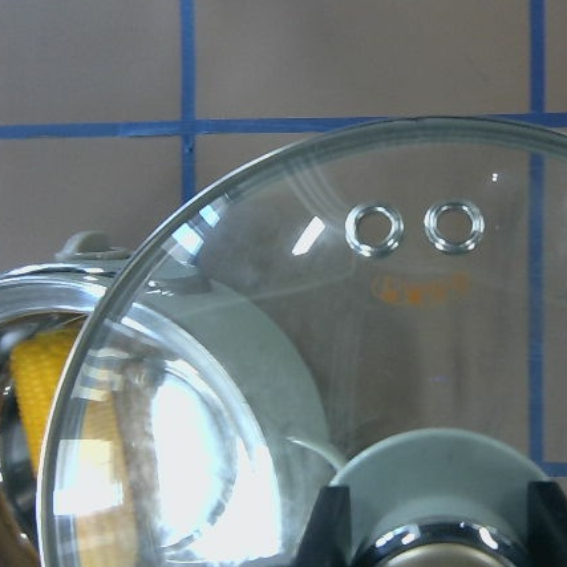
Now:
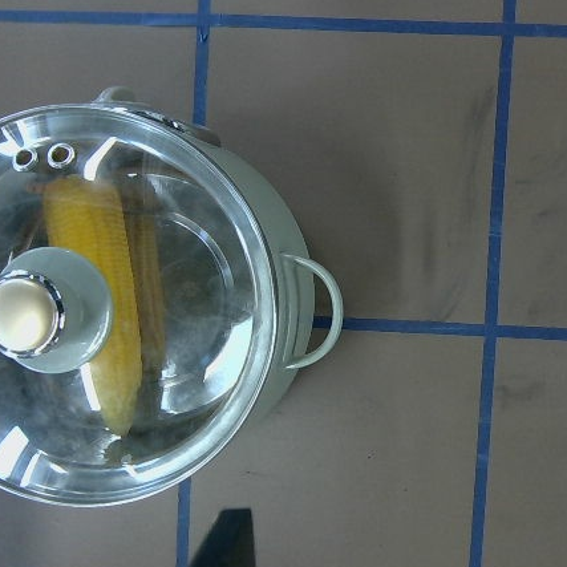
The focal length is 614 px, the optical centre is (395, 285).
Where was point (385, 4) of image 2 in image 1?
[394, 99]
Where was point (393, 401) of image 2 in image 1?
hidden
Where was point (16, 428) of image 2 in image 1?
out of view
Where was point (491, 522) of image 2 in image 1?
out of view
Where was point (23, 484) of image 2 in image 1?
out of view
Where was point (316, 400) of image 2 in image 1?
hidden
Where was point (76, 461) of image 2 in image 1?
out of view
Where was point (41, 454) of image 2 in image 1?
out of view
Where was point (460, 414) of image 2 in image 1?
hidden
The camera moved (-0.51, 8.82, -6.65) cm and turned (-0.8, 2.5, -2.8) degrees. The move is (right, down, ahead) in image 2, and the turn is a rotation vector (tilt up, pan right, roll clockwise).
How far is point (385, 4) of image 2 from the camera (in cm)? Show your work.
In image 1: (394, 99)
Lens distortion: small
Without the rotation = (394, 99) rotated by (0.8, -2.5, 2.8) degrees = (376, 89)
Shift in y = 89 − 4 = 85 px
Pixels from centre = 89 − 285 = -196 px
Depth = (focal length × move down − pixels from centre × move ahead) / shift = (614 × 8.82 − (-196) × (-6.65)) / 85 = (5415.48 − 1303.4) / 85 = 4112.08 / 85 = 48.4 cm
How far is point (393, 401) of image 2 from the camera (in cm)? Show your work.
In image 1: hidden, so can't triangulate
Depth by eye ≈ 50.1 cm
